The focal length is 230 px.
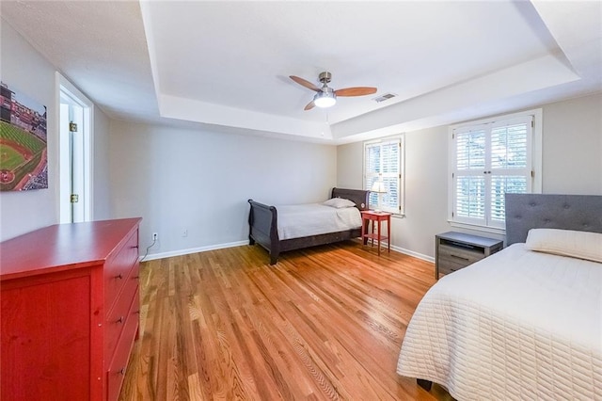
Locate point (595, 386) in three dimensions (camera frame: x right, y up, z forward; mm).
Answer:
(1121, -706, 890)

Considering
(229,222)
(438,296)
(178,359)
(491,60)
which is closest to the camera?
(438,296)

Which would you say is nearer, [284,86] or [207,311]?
[207,311]

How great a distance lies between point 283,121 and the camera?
13.5 ft

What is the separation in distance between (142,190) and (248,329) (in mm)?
2916

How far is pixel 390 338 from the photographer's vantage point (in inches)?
75.2

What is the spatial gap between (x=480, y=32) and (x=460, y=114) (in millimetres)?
1348

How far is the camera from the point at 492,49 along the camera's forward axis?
6.57 ft

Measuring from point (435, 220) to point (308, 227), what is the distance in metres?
2.00

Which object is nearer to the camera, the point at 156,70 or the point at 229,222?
the point at 156,70

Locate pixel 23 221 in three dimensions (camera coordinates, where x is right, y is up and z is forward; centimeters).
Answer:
(-164, -13, 139)

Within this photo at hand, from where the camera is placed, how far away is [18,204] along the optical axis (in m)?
1.33

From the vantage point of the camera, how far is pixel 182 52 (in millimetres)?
2072

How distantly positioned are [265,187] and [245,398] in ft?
12.1

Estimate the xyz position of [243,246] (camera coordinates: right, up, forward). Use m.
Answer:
(-1.11, -0.87, 4.48)

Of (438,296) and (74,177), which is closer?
(438,296)

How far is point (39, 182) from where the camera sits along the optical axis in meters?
1.50

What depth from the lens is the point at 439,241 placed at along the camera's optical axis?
310 cm

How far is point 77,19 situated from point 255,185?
3436mm

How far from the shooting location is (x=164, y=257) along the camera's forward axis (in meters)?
3.82

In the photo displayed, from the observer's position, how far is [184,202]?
13.2ft

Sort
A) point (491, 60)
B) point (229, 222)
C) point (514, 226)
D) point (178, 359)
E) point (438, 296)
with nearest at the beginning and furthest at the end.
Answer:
point (438, 296), point (178, 359), point (491, 60), point (514, 226), point (229, 222)

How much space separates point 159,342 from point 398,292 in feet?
7.85
